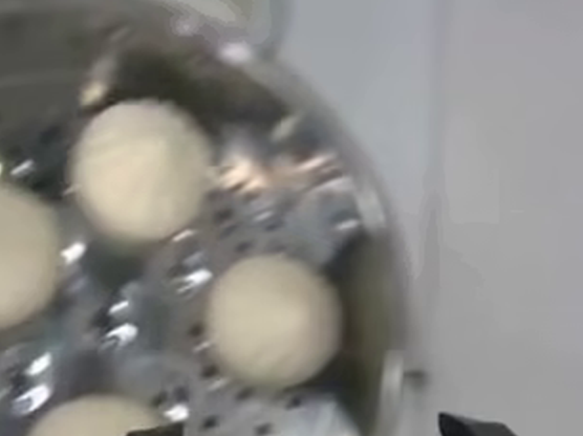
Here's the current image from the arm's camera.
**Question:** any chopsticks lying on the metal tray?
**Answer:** No, there aren't any chopsticks in view on the tray.

**Question:** How far does the baozi @ (272, 318) lie from the point of view of this shot?
**Answer:** 12.7 in

**Question:** Teleop here, how wide is the baozi @ (272, 318) so I can set the jaws?
**Answer:** 2.9 in

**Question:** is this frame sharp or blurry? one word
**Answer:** Blurry

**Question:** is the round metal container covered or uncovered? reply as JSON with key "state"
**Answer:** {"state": "uncovered"}

